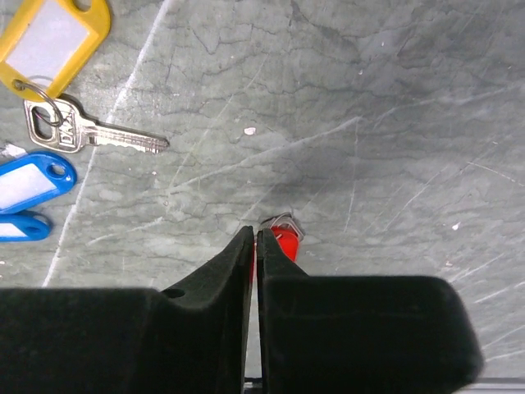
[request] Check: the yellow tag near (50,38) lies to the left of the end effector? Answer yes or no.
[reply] Yes.
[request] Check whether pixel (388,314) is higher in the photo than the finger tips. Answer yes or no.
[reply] No.
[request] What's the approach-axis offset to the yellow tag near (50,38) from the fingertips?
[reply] 2.4 centimeters.
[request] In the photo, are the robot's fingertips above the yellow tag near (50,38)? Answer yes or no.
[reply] No.
